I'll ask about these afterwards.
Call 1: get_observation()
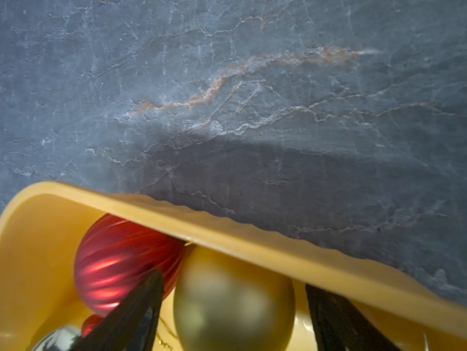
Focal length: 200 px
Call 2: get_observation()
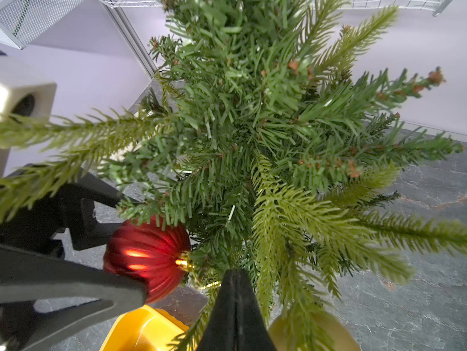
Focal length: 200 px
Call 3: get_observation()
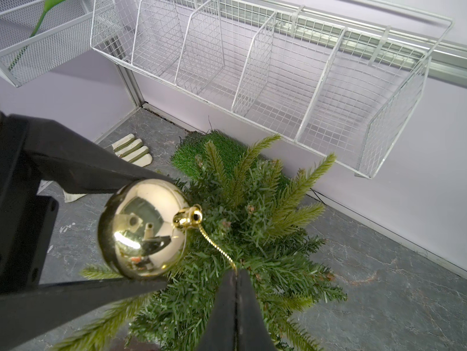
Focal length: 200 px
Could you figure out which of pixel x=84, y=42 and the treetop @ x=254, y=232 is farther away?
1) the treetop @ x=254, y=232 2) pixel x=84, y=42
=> 2
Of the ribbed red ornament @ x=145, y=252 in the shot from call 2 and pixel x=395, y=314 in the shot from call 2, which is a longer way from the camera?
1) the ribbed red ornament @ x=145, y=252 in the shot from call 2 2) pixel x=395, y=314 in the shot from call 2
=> 2
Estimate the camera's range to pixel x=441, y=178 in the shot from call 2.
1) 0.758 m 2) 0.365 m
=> 2
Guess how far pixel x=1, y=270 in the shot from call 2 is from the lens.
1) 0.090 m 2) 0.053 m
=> 1
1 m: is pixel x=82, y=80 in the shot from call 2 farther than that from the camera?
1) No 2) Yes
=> 1
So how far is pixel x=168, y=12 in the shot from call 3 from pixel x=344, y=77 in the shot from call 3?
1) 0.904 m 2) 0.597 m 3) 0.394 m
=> 3
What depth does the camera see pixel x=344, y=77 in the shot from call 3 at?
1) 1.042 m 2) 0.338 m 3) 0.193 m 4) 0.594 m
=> 2
